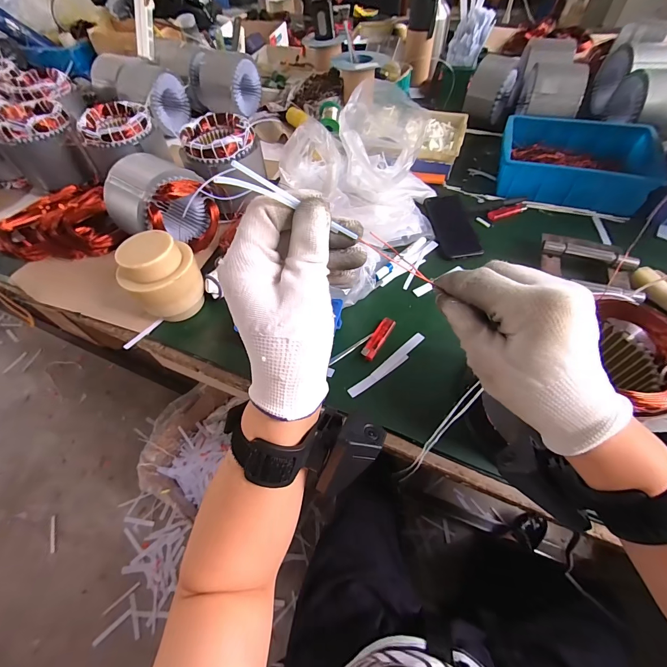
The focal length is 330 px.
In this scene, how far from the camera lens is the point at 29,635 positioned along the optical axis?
95.2cm

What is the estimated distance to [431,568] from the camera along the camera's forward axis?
1.021 m

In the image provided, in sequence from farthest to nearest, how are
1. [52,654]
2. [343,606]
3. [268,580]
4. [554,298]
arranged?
[52,654] > [343,606] > [268,580] > [554,298]

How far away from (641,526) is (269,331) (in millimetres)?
229

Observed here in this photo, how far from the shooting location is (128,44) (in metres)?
1.196

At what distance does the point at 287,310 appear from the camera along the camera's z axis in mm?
171

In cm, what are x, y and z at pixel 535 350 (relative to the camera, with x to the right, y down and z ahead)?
(10.5, 0.9, 17.2)

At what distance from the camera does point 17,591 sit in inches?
40.11

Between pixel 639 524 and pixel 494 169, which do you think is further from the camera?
pixel 494 169

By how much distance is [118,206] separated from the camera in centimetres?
61.6

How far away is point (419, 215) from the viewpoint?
0.665 meters

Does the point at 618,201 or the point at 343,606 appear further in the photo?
the point at 618,201

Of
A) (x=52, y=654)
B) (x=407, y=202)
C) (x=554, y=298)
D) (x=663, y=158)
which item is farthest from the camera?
(x=52, y=654)

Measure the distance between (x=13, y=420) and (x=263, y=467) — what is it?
1726 mm

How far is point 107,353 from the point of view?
4.915ft

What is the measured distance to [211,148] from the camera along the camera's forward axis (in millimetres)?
614

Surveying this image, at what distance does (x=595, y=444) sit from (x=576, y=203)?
2.387 feet

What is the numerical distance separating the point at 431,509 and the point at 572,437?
108.7 centimetres

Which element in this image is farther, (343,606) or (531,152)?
(531,152)

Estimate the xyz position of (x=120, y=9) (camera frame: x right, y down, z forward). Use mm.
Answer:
(-833, -1268, 1293)

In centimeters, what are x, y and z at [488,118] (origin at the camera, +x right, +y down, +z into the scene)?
(40.4, -56.0, 86.4)

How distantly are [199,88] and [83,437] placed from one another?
4.343ft

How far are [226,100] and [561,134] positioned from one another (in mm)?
902
